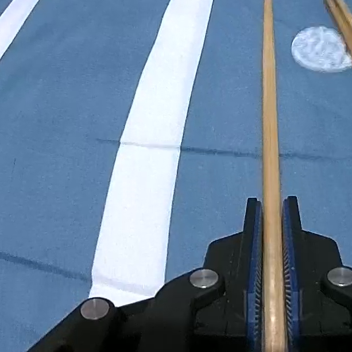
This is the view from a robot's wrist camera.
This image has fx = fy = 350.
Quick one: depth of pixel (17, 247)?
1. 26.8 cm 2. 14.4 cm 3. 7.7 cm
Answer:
2
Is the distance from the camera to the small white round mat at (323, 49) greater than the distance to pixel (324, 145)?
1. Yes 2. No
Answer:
1
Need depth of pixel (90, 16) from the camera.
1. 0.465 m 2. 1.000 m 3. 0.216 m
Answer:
3
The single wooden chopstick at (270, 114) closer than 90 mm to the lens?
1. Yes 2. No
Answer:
2
